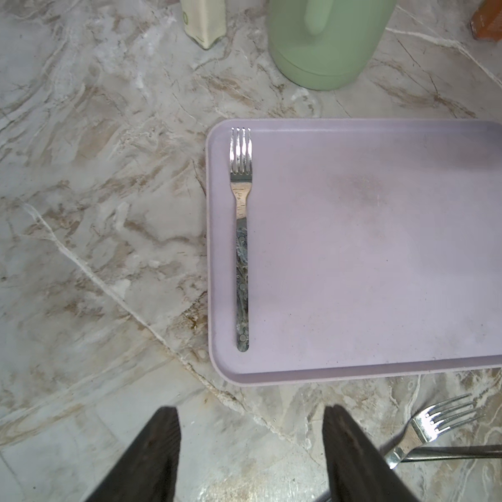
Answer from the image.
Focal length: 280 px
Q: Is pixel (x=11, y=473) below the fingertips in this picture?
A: Yes.
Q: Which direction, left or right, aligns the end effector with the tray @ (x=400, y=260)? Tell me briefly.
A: Right.
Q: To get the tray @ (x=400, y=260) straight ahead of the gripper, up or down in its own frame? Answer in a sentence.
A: The gripper should go down.
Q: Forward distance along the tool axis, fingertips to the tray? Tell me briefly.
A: 8.1 in forward.
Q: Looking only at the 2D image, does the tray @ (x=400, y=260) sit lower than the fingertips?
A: No.
